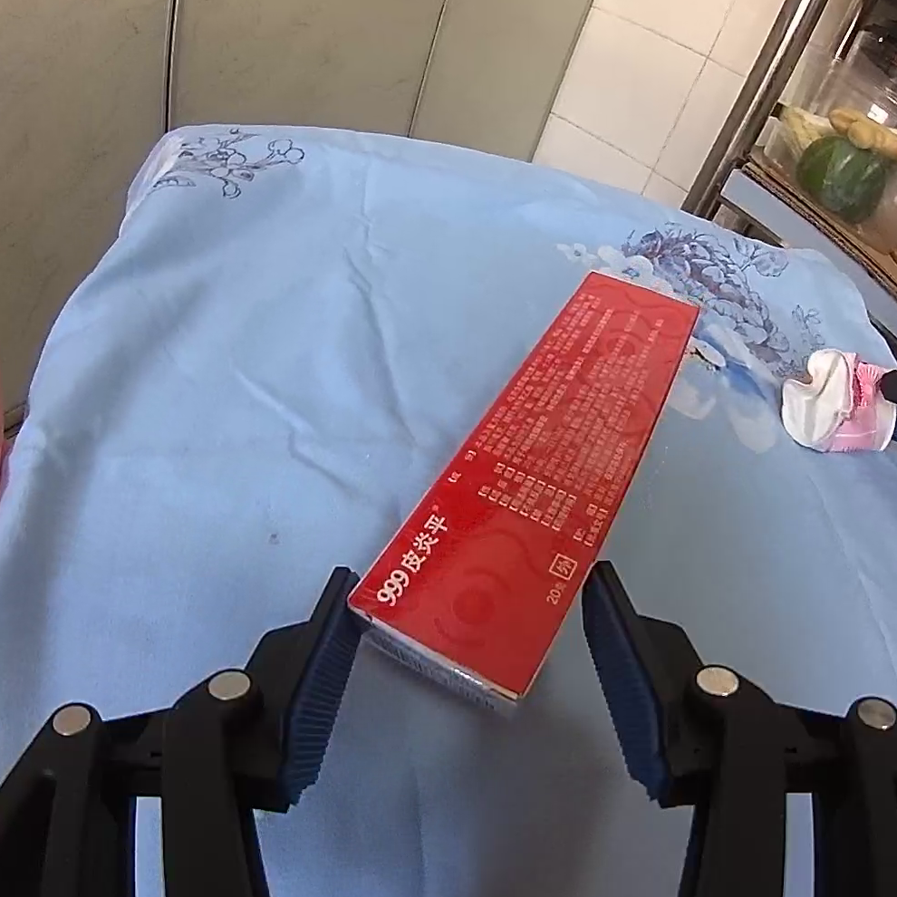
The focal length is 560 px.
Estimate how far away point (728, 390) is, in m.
0.253
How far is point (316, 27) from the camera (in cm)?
51.6
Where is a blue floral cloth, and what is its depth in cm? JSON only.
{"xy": [305, 312], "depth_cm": 20.0}
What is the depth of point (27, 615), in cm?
9.9
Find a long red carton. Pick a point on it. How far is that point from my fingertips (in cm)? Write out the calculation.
Where the fingertips would meet: pixel (475, 583), depth ~ 13.1 cm
Long red carton: pixel (477, 582), depth ~ 11.0 cm
Ahead = object depth - fingertip depth = 11.0 - 13.1 = -2.1 cm
Right of the fingertips ~ 0.0 cm
Down from the fingertips ~ -0.6 cm
Straight-line distance = sqrt(ahead**2 + right**2 + down**2) = sqrt((-2.1)**2 + 0.0**2 + (-0.6)**2) = 2.2 cm
